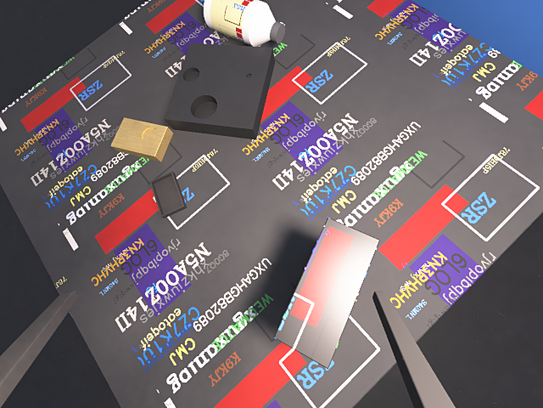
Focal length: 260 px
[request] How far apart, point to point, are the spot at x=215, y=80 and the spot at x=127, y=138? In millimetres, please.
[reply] 182
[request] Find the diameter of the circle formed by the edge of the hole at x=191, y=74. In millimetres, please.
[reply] 30
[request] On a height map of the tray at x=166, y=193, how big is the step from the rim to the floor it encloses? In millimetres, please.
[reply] 8
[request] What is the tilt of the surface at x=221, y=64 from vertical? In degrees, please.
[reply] 90
